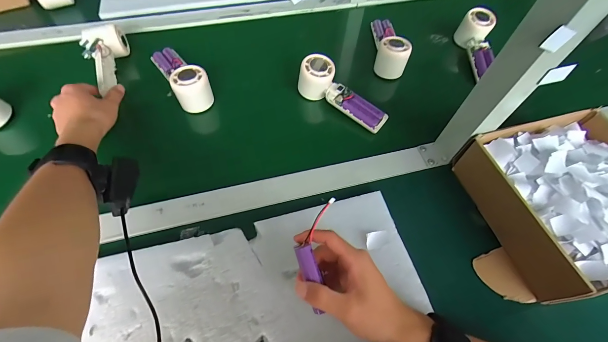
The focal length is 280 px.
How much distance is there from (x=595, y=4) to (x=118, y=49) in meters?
0.642

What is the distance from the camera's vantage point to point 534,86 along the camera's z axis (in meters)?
0.306

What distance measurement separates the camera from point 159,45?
0.581 m

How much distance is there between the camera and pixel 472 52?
1.779 ft

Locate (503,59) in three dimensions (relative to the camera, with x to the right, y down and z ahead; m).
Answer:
(0.215, -0.120, 0.303)

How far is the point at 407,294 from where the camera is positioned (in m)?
0.331

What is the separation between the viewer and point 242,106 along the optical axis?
668mm

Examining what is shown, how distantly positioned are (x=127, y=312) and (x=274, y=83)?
0.513 meters

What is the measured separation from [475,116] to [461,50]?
303 mm

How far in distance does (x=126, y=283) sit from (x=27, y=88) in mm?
416

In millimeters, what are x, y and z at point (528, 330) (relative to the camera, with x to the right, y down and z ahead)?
(258, 182, 322)

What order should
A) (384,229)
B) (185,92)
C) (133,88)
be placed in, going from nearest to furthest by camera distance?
(384,229)
(185,92)
(133,88)

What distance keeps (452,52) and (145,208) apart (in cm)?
64.0

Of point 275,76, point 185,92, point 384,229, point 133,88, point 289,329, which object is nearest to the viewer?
point 289,329

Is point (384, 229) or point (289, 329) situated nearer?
point (289, 329)

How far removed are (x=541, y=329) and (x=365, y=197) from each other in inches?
9.61

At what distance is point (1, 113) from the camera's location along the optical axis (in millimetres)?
436

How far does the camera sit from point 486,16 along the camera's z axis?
1.799 ft

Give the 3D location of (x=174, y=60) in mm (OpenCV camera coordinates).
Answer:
(-228, -194, 494)

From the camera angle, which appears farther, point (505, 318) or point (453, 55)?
point (453, 55)

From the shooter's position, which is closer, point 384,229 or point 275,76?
point 384,229

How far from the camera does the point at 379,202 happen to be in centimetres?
37.9

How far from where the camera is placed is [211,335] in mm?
302
